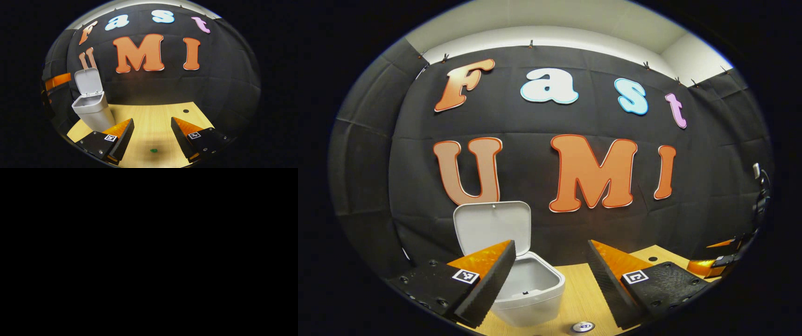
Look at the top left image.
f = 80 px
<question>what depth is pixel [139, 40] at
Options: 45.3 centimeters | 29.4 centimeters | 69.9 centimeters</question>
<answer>45.3 centimeters</answer>
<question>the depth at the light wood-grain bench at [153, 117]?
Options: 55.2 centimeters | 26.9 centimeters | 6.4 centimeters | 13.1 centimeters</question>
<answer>55.2 centimeters</answer>
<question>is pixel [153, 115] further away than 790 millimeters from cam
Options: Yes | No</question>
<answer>No</answer>
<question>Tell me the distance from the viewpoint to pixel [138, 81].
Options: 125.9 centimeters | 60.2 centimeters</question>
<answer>60.2 centimeters</answer>
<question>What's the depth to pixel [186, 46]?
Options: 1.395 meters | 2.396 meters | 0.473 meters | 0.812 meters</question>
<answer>0.473 meters</answer>
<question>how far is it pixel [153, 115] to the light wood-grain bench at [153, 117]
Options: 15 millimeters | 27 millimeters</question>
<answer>15 millimeters</answer>
